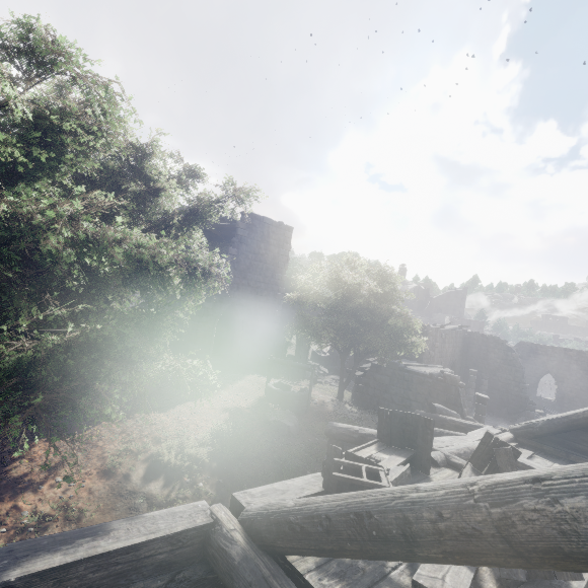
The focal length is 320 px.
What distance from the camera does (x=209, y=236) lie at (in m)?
24.1

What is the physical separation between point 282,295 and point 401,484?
710 inches

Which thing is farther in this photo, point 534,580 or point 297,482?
point 297,482

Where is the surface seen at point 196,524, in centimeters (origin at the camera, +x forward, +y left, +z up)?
(320, 99, -232)

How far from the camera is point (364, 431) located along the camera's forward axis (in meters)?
7.75

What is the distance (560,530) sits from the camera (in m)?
1.51

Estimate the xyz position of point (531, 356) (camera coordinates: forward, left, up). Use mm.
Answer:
(36468, -26273, -6970)

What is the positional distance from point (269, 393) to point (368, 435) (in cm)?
723

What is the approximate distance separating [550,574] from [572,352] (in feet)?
134

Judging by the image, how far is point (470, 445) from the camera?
24.0 ft

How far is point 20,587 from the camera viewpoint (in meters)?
2.30

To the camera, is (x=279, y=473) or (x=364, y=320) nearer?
(x=279, y=473)

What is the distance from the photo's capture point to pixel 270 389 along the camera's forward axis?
46.3 ft

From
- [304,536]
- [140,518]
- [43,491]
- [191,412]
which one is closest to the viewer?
[304,536]

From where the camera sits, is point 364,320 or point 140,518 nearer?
point 140,518

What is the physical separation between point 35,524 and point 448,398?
14.4 meters

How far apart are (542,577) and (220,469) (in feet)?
22.6

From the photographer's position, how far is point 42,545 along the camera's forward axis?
8.46 ft

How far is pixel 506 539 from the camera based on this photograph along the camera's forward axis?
5.42ft

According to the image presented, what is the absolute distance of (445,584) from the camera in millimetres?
2869

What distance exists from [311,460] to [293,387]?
6.66 m

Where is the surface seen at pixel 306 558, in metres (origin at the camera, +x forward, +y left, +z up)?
(3.21, -0.12, -2.65)

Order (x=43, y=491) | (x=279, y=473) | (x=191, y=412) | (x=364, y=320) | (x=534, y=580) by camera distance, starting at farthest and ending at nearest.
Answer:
(x=364, y=320), (x=191, y=412), (x=279, y=473), (x=43, y=491), (x=534, y=580)
